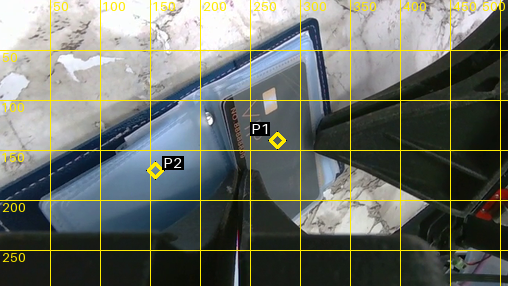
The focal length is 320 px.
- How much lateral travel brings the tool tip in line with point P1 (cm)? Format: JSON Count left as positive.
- {"left_cm": -1.8}
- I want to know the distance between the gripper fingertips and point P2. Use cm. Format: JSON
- {"estimate_cm": 4.0}
